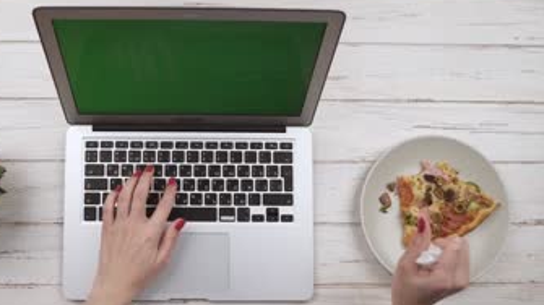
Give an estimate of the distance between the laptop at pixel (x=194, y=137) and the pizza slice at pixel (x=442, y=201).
Around 33.6 cm, point to point.
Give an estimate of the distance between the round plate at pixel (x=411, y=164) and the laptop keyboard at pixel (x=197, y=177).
Around 28.8 cm, point to point.
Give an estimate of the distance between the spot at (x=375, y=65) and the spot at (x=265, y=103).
Around 20.3 cm, point to point.
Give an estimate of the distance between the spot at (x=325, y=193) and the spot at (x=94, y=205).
Around 30.8 cm, point to point.
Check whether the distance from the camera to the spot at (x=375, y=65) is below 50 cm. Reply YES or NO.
NO
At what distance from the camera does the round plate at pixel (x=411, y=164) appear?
About 112.1 cm.
